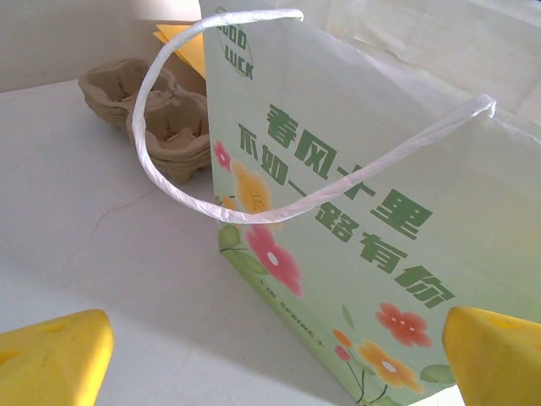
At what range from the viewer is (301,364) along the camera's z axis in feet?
0.947

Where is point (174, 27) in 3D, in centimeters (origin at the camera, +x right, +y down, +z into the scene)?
(-15.6, -28.2, 53.2)

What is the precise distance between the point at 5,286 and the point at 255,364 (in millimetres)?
242

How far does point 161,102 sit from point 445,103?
14.49 inches

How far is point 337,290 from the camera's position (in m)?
0.197

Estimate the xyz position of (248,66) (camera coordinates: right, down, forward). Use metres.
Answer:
(-0.010, -0.063, 0.154)

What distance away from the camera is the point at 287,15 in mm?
118

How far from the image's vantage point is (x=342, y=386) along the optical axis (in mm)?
280

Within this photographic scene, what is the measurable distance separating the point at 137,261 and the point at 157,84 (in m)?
0.245

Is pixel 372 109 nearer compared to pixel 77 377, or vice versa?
pixel 77 377

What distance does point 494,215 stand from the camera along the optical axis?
0.102 metres

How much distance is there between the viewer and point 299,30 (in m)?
0.120

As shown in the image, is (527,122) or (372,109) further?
(527,122)

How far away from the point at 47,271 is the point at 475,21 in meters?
0.395

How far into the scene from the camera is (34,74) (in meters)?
0.516

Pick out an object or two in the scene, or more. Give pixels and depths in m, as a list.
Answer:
- paper bag (363,136): 0.122 m

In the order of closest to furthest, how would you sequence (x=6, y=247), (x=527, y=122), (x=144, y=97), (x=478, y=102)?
(x=478, y=102) < (x=144, y=97) < (x=527, y=122) < (x=6, y=247)

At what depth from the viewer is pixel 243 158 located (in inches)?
8.06
